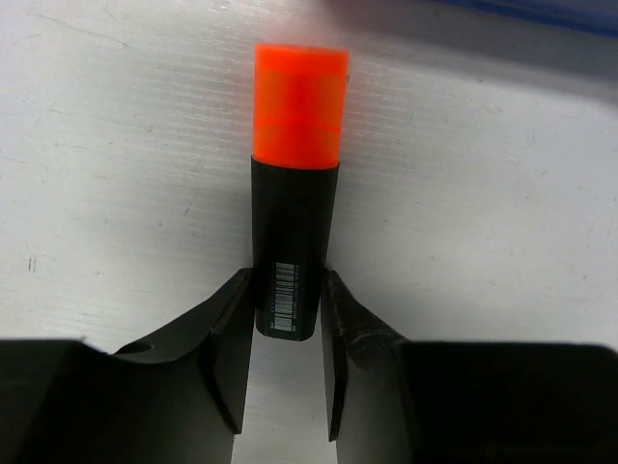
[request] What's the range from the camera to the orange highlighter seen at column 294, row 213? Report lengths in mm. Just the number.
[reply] 121
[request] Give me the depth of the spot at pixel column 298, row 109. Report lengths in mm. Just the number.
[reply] 106
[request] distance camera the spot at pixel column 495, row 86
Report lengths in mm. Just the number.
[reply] 116
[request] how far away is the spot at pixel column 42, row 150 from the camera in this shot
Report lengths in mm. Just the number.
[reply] 127
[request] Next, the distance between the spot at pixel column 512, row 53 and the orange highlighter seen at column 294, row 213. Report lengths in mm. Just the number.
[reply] 81
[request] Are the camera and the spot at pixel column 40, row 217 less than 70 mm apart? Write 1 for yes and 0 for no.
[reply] 0
